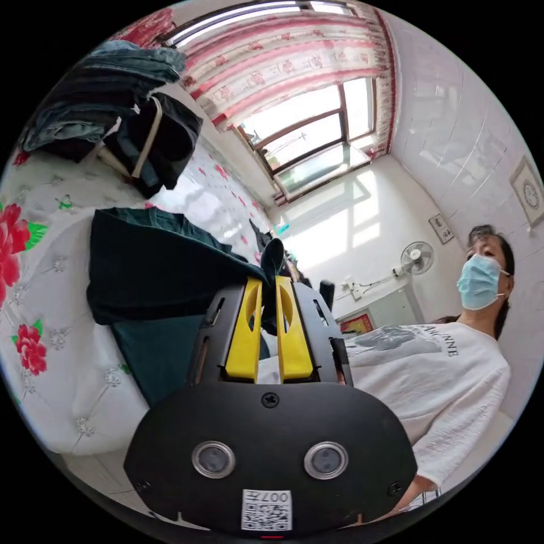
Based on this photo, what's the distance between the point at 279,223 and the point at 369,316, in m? It's about 2.485m.
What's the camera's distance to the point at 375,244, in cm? I'd say 246.5cm.
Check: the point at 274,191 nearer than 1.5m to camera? No
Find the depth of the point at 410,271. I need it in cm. Approximately 209.3cm.
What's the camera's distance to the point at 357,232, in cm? 260.0cm.
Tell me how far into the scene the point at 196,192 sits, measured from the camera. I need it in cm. 98.6cm.
